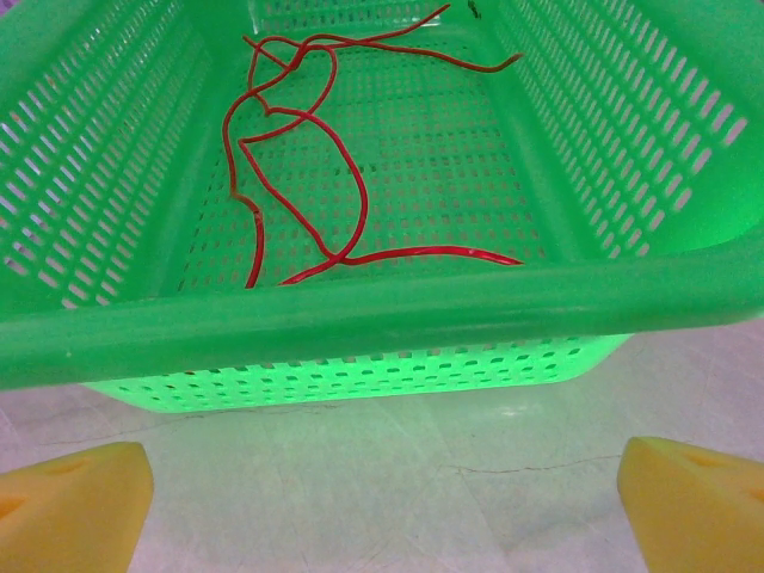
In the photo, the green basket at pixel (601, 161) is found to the right of the gripper.
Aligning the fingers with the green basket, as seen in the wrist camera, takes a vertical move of 3.4 cm up.
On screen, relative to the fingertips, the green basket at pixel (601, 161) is higher.
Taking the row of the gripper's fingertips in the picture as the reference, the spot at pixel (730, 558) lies below it.
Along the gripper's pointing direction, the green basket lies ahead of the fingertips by 13.2 cm.
